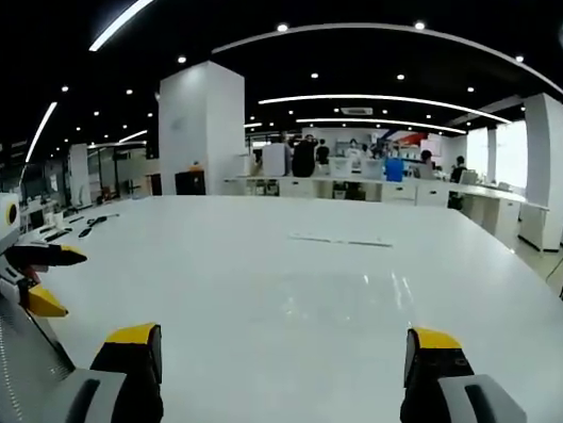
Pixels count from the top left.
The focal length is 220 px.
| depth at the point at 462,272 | 0.368 metres. |
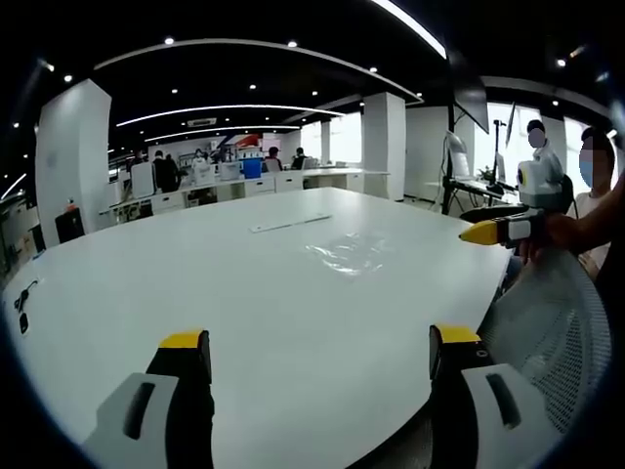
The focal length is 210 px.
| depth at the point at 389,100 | 3.525 metres. |
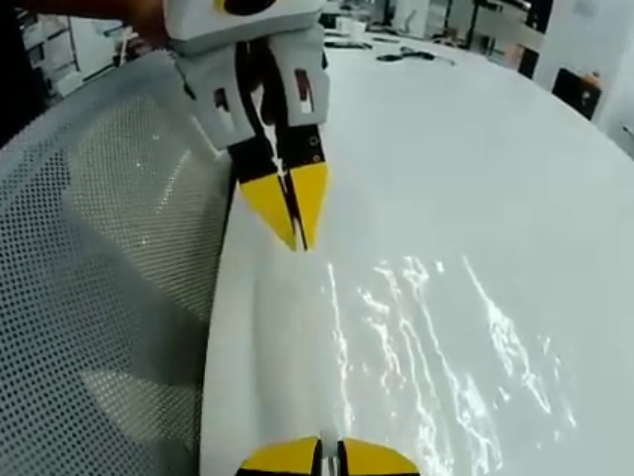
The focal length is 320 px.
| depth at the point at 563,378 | 0.173 metres. |
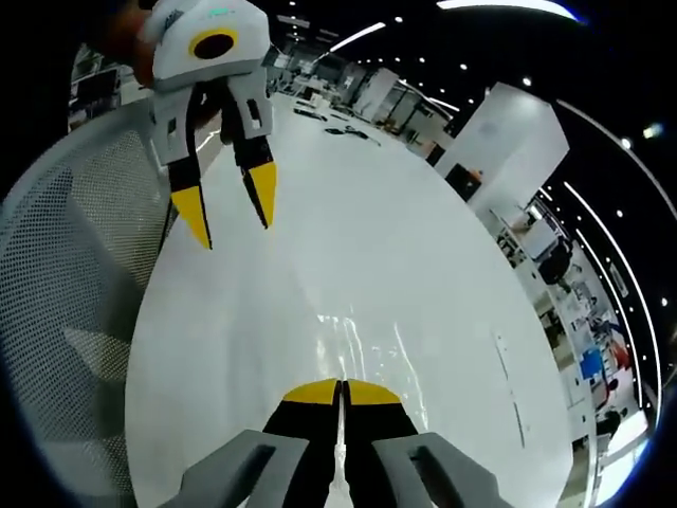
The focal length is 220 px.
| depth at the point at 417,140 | 4.780 metres. |
